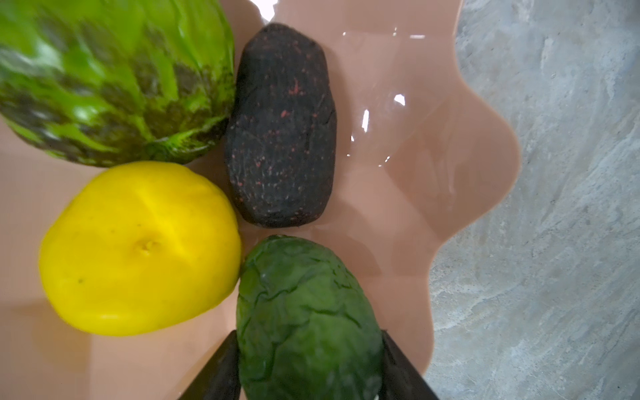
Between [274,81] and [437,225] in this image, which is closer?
[274,81]

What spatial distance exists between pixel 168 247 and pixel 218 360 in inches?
1.52

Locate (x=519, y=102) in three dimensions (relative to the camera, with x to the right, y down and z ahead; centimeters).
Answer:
(16.1, -8.1, 17.2)

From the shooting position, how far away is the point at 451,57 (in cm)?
10.2

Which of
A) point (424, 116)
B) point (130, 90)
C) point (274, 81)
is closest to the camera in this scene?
point (130, 90)

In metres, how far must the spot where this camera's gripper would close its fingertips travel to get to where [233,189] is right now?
0.07

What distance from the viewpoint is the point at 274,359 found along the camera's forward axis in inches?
2.63

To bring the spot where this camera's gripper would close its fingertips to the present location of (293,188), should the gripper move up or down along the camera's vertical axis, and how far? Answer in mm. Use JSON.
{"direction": "up", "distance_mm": 61}

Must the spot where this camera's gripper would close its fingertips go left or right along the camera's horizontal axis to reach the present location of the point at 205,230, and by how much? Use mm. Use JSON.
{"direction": "left", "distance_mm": 35}

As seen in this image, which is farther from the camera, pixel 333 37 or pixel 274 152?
pixel 333 37

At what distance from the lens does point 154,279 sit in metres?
0.07

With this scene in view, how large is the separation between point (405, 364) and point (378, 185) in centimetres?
8.9

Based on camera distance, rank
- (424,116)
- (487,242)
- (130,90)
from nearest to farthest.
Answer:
(130,90) → (424,116) → (487,242)

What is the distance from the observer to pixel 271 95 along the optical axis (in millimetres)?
91

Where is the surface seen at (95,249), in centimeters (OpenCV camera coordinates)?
(-6.4, 1.0, 6.7)

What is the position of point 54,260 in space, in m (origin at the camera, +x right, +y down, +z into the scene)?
(-0.075, 0.012, 0.066)

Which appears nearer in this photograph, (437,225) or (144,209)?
(144,209)

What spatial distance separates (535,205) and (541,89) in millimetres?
86

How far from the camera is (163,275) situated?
73 mm

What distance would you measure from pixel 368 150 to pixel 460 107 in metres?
0.05

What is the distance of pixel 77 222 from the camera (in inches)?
2.70

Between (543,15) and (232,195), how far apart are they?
0.25 metres

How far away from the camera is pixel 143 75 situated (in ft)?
0.21

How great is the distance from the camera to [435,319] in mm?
188

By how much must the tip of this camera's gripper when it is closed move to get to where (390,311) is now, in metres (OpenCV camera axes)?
(0.044, -0.003, 0.024)

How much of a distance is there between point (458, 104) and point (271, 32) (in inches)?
3.52

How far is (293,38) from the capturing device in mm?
94
